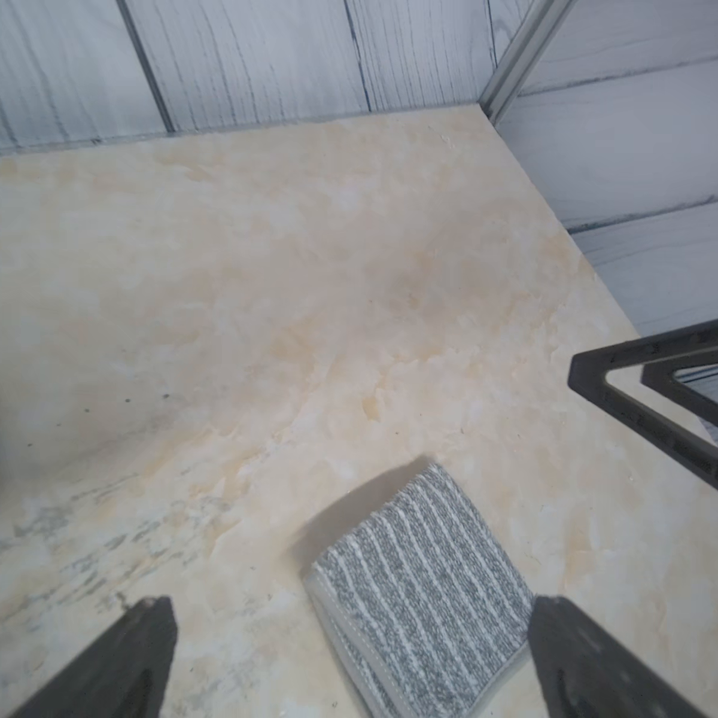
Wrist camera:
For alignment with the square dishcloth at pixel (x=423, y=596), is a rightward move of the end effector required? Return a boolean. true
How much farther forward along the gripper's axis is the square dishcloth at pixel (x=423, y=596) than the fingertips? Around 0.111 metres forward.
